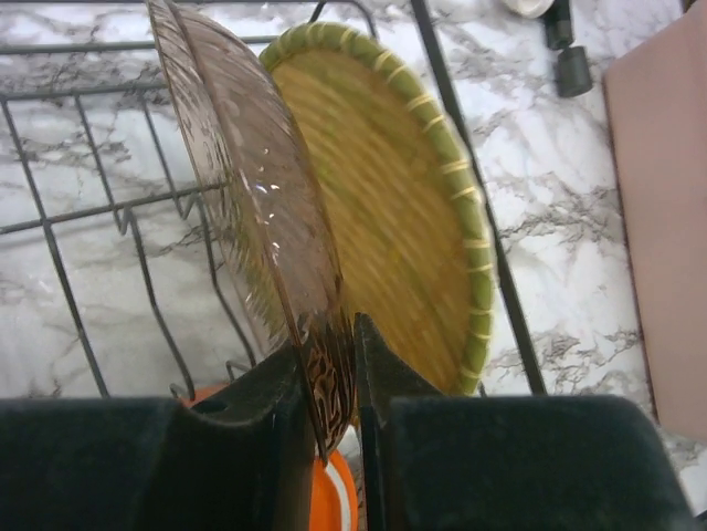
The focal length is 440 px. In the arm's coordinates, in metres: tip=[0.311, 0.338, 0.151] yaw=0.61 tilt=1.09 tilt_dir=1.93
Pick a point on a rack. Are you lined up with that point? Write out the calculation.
Rack: at (185, 198)
Going straight down, the gripper lands at: (253, 333)
Offset right in the picture ≈ -0.043 m
Offset up in the picture ≈ 0.079 m
Picture right, in the arm's axes = (cos(yaw), sin(yaw)) = (cos(0.61), sin(0.61)) = (0.820, 0.573)
Picture up, in the arm's axes = (-sin(yaw), cos(yaw)) = (-0.573, 0.820)
Move = offset right · picture right + offset up · picture up = -0.043 · (0.820, 0.573) + 0.079 · (-0.573, 0.820) = (-0.081, 0.040) m
Target = tip + move = (0.311, 0.338) + (-0.081, 0.040) = (0.230, 0.378) m
Length of the move = √((-0.081)² + 0.040²) = 0.090 m
Lined up (within 0.02 m)? 0.090 ≥ 0.02, so no
